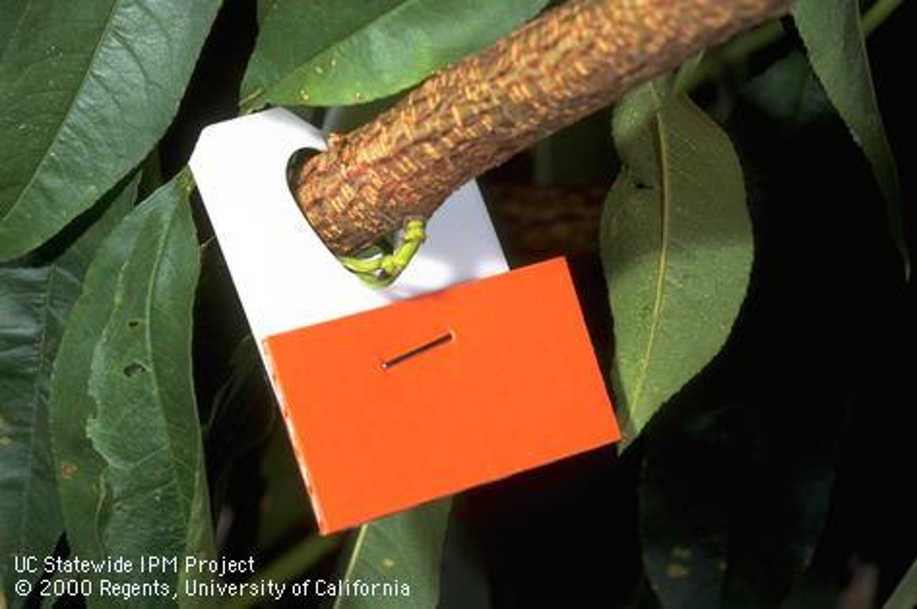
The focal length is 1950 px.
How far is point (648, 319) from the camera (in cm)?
36.7
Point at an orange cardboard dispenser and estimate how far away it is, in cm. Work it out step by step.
Location: (400, 342)
Endpoints: (190, 163), (559, 458)
Size in the image = √((559 - 190)² + (458 - 163)²) = 472 px
True size ≈ 8.0 cm
Depth = focal length · true size / size in the image = 1950 · 8.0 / 472 = 33.1 cm
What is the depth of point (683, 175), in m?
0.37
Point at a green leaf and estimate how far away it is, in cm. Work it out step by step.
Location: (671, 247)
Endpoints: (629, 441), (679, 96)
Size in the image = √((679 - 629)² + (441 - 96)²) = 349 px
True size ≈ 6.6 cm
Depth = focal length · true size / size in the image = 1950 · 6.6 / 349 = 36.9 cm
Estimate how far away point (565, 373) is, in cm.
34.0
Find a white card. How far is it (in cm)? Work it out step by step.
Location: (295, 249)
Endpoints: (194, 179), (501, 272)
Size in the image = √((501 - 194)² + (272 - 179)²) = 321 px
True size ≈ 5.5 cm
Depth = focal length · true size / size in the image = 1950 · 5.5 / 321 = 33.4 cm
